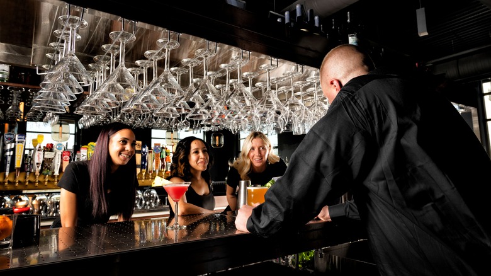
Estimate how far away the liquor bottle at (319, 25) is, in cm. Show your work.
Opposite edges: (314, 15), (320, 35)
Real span ≈ 12.8 cm
Span in pixels = √((320 − 314)² + (35 − 15)²) = 21 px
Focal length ≈ 320 px
Distance from the camera = focal length × real span / span in pixels = 320 × 12.8 / 21 = 195.0 cm
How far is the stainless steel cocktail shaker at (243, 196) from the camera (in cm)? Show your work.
Opposite edges: (242, 180), (238, 209)
Real span ≈ 17.2 cm
Span in pixels = √((242 − 238)² + (209 − 180)²) = 29 px
Distance from the camera = focal length × real span / span in pixels = 320 × 17.2 / 29 = 189.8 cm
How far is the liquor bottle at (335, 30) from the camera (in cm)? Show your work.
Opposite edges: (334, 17), (335, 45)
Real span ≈ 17.8 cm
Span in pixels = √((335 − 334)² + (45 − 17)²) = 28 px
Distance from the camera = focal length × real span / span in pixels = 320 × 17.8 / 28 = 203.4 cm
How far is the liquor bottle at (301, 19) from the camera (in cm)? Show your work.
Opposite edges: (298, 3), (302, 30)
Real span ≈ 16.0 cm
Span in pixels = √((302 − 298)² + (30 − 3)²) = 27 px
Distance from the camera = focal length × real span / span in pixels = 320 × 16.0 / 27 = 189.6 cm
